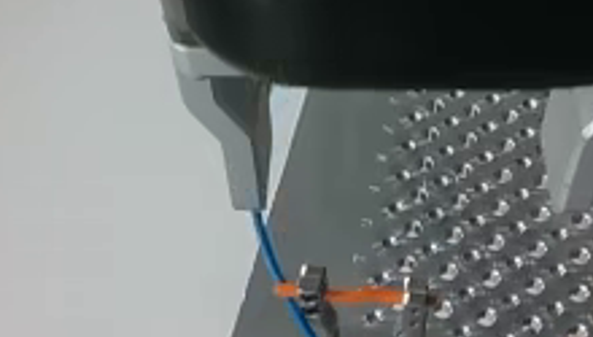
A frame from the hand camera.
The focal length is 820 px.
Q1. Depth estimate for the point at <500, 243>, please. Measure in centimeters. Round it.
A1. 39cm

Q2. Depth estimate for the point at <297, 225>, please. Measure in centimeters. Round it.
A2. 41cm

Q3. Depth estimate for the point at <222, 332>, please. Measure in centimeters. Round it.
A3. 38cm

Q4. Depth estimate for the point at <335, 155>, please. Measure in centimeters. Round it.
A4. 43cm

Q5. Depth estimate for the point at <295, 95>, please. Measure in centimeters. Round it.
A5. 47cm

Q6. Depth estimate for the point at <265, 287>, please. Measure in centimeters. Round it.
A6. 39cm

